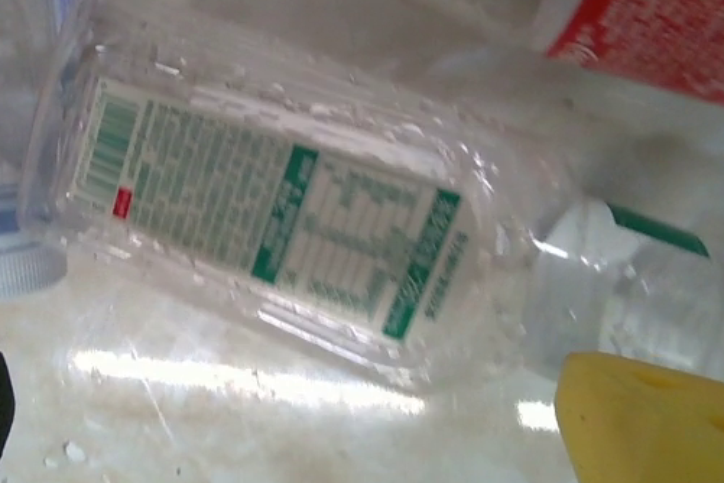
Operator: The white cap at pixel <9, 265> fixed: must the gripper move left to align with it? True or false?
Robot: true
Operator: Does moving the gripper forward 10 centimeters result in the fingertips stopping short of the white cap at pixel <9, 265>? True or false?
Robot: false
